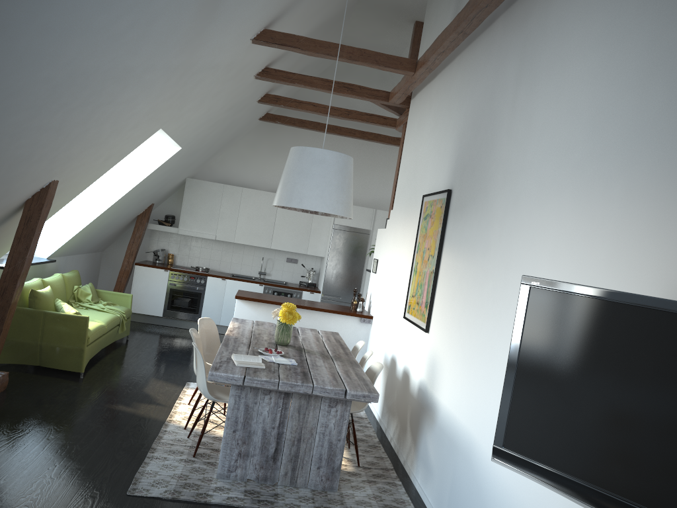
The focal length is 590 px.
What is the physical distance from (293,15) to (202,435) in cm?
408

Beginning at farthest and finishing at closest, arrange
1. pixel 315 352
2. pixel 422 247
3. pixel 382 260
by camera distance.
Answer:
pixel 382 260 → pixel 422 247 → pixel 315 352

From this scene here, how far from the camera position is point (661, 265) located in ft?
6.91

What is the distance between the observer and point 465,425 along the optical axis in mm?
3681

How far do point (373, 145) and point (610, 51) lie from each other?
24.8ft

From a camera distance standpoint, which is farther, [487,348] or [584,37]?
[487,348]

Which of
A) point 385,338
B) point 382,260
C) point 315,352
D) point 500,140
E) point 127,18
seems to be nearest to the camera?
point 127,18

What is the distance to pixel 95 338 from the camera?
6095 millimetres

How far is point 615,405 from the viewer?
1.69 metres

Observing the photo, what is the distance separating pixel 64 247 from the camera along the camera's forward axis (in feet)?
24.5

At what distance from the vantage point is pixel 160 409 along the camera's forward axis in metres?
5.25

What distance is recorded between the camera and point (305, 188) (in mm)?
4690

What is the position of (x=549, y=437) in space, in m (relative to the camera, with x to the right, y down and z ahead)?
(0.66, 0.57, 1.83)

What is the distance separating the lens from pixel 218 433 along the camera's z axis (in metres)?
4.87

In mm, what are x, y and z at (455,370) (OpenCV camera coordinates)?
(802, 797, 4028)

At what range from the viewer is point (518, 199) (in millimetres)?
3436

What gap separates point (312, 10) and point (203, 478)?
4.75 meters

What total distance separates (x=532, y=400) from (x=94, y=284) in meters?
8.90

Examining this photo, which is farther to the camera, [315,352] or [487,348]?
[315,352]

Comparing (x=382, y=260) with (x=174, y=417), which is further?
(x=382, y=260)

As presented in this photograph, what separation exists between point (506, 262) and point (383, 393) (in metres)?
2.94

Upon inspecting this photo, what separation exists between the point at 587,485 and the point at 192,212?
8374 mm

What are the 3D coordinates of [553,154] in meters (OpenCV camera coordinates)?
(1.13, -0.52, 3.09)
